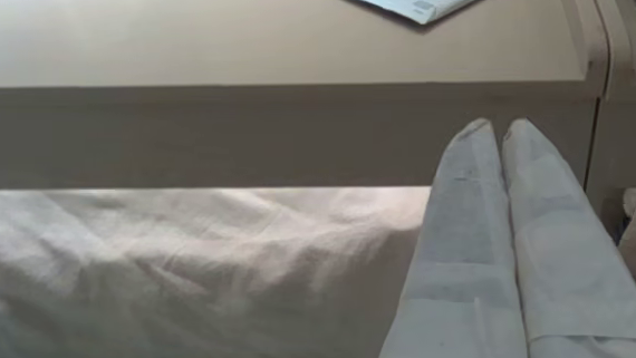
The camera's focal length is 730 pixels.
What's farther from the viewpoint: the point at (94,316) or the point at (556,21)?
The point at (94,316)
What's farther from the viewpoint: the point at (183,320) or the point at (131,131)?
The point at (183,320)
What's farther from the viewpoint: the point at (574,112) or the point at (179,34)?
The point at (179,34)
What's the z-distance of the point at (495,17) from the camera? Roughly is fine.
58 cm
